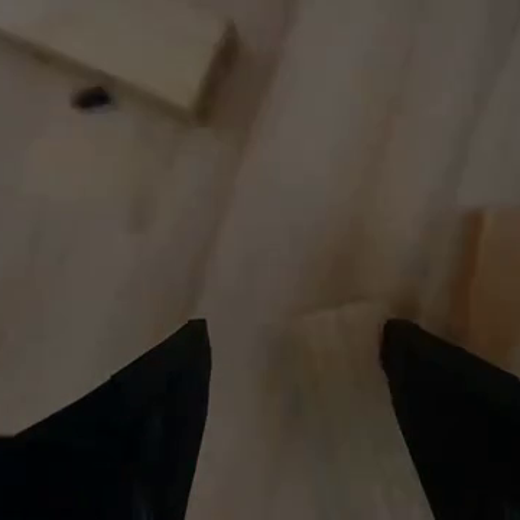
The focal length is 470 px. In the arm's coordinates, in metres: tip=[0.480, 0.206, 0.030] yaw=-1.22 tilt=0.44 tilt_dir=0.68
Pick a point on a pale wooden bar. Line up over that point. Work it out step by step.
Pale wooden bar: pixel (344, 347)
Going straight down, the gripper lands at: (307, 339)
Offset right in the image: about 0.010 m
Offset up in the image: about -0.002 m
Image right, in the arm's axes = (cos(yaw), sin(yaw)) = (cos(-1.22), sin(-1.22)) = (0.344, -0.939)
Image up, in the arm's axes = (-sin(yaw), cos(yaw)) = (0.939, 0.344)
Move = offset right * image right + offset up * image up = 0.010 * (0.344, -0.939) + (-0.002) * (0.939, 0.344) = (0.002, -0.010) m
New position = tip + move = (0.480, 0.206) + (0.002, -0.010) = (0.482, 0.196) m
Distance to move = sqrt(0.002^2 + (-0.010)^2) = 0.010 m
Lined up already (within 0.02 m)? 0.010 < 0.02, so yes
